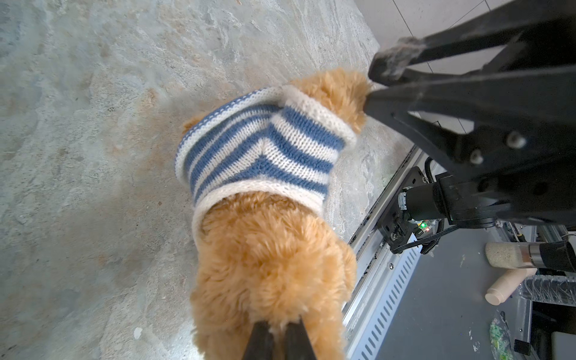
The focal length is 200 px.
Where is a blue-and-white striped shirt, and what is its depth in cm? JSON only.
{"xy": [265, 152], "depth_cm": 11.0}
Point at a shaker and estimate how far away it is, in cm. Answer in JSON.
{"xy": [511, 255], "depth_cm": 49.9}
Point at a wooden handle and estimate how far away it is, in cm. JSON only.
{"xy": [508, 282], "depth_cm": 49.6}
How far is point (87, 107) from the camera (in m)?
0.209
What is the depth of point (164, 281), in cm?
21.0
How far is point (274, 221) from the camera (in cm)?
10.0
